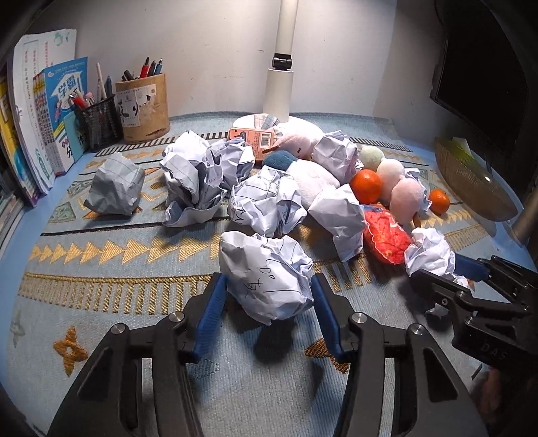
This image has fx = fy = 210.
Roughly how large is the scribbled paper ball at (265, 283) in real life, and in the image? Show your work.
Actual size ≈ 4.9 cm
Edges: (263, 324), (268, 237)
Apparent size = √((268 − 263)² + (324 − 237)²) = 87 px
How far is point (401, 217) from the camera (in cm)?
19.2
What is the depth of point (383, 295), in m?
0.14
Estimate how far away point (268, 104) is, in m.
0.33
